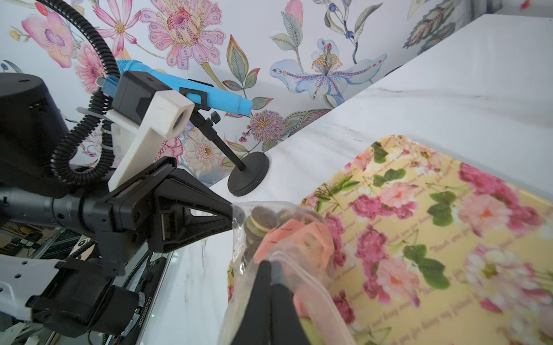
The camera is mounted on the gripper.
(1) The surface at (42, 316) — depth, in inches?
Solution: 10.4in
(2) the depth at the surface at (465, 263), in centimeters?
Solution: 15.0cm
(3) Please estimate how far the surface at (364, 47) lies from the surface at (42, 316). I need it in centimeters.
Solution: 66.7cm
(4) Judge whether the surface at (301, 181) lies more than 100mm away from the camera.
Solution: yes
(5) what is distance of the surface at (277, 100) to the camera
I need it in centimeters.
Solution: 45.6cm
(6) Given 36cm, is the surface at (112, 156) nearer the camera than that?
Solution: yes
